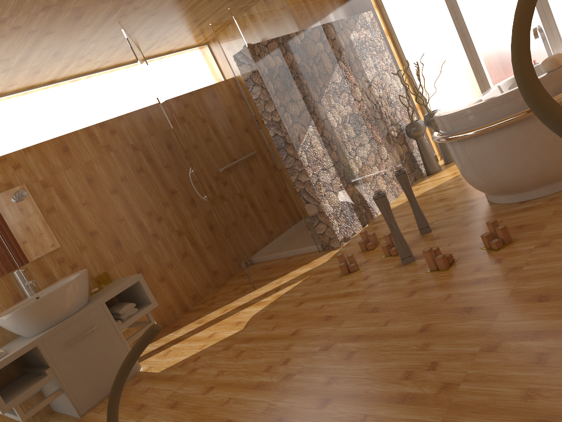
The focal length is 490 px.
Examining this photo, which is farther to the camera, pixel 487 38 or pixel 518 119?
pixel 487 38

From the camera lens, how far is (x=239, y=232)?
480cm

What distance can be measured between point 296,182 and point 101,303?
5.53ft

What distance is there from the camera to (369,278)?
9.87 ft

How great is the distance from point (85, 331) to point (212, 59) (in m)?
3.20

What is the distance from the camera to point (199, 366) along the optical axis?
9.61ft

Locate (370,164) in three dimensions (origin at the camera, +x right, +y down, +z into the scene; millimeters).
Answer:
(798, -420, 4357)

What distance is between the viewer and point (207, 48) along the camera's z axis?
5.19m

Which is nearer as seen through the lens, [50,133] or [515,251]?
[515,251]

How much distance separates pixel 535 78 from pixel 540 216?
2.81 m

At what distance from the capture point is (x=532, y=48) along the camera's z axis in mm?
4381

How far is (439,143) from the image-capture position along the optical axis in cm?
491

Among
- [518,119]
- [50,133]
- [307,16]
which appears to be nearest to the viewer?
[518,119]

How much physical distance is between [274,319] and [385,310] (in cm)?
85

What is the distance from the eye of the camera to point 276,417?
2036 millimetres

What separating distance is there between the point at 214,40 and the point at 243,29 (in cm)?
163

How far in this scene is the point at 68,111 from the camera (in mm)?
4034

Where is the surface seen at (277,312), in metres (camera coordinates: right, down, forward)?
(-0.02, 0.66, 3.17)

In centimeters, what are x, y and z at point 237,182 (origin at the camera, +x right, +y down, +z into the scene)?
(-44, -29, 492)

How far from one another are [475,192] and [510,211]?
68 cm

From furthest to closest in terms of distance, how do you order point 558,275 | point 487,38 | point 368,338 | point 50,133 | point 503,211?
point 487,38, point 50,133, point 503,211, point 368,338, point 558,275

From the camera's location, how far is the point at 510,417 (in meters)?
1.46

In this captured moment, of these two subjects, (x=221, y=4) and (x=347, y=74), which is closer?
(x=221, y=4)
